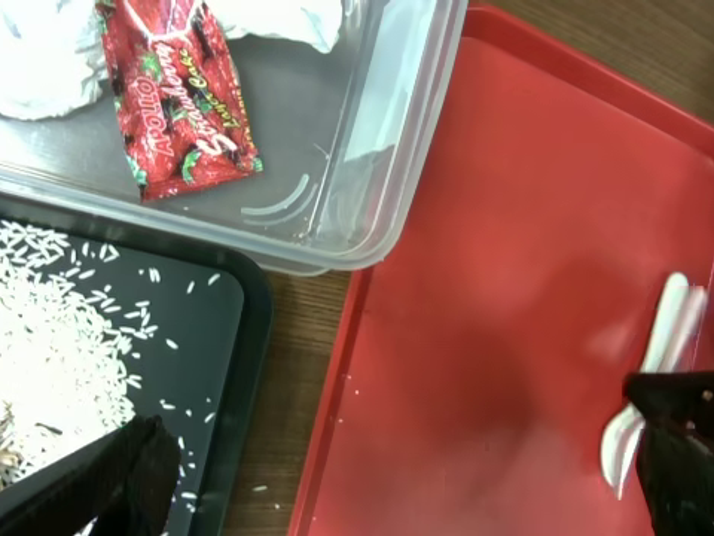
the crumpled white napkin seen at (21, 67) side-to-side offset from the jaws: 153mm left.
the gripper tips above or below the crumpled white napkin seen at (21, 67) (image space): Below.
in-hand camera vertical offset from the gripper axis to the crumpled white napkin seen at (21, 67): 61mm up.
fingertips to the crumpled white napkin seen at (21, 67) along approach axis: 135mm.
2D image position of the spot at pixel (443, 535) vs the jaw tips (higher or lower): Lower.
